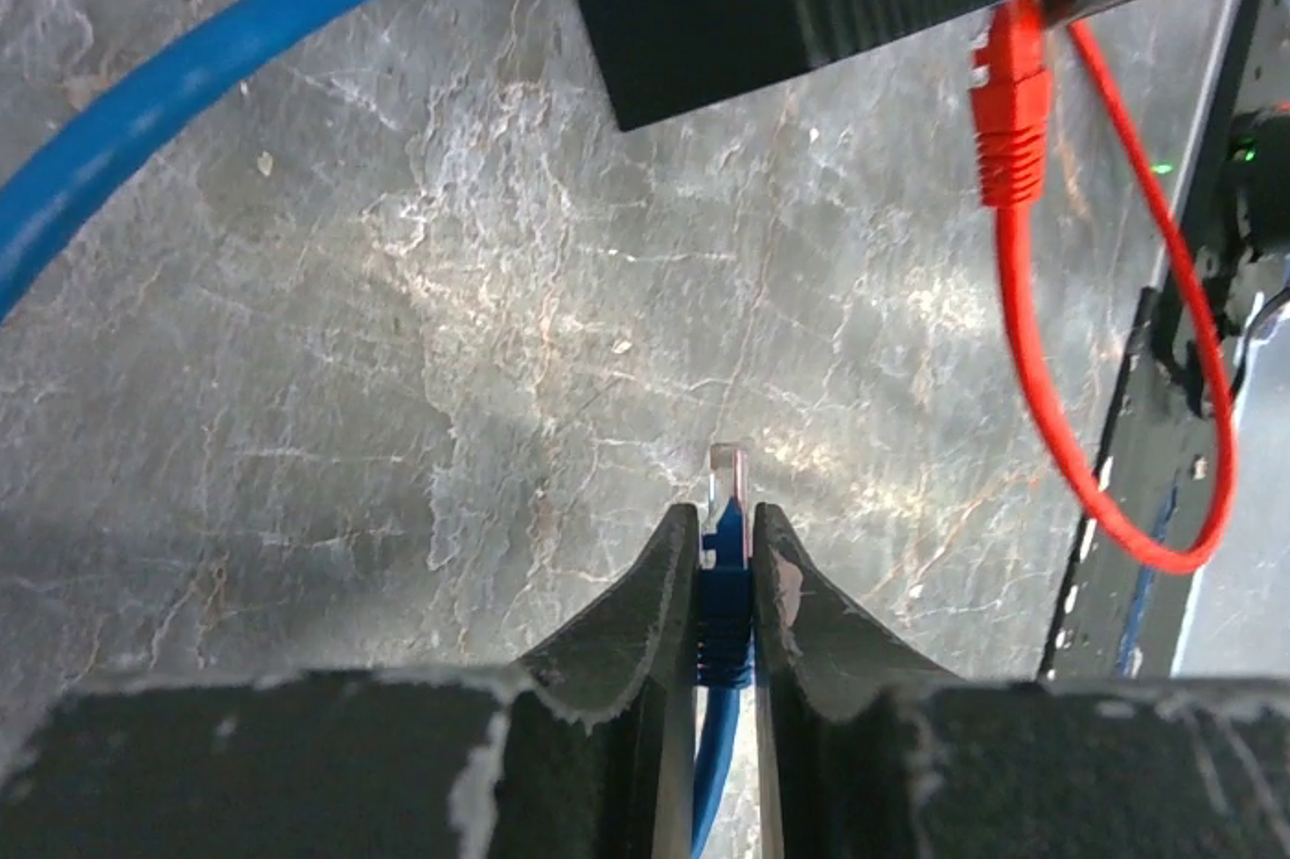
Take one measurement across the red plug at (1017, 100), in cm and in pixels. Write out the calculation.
Physical size ≈ 1.4 cm
Endpoints: (973, 105), (1052, 97)
Size in the image = √((1052 - 973)² + (105 - 97)²) = 79 px
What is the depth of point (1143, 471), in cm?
34.9
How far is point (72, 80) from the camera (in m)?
0.114
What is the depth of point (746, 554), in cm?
12.7
